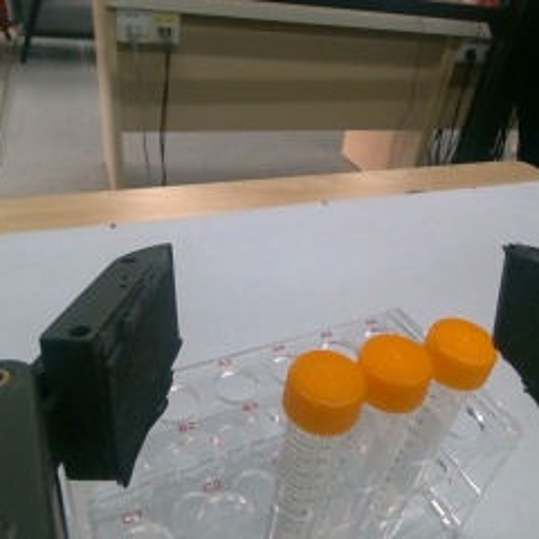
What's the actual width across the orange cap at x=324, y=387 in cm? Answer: 2 cm.
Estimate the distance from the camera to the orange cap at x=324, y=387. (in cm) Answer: 12 cm.
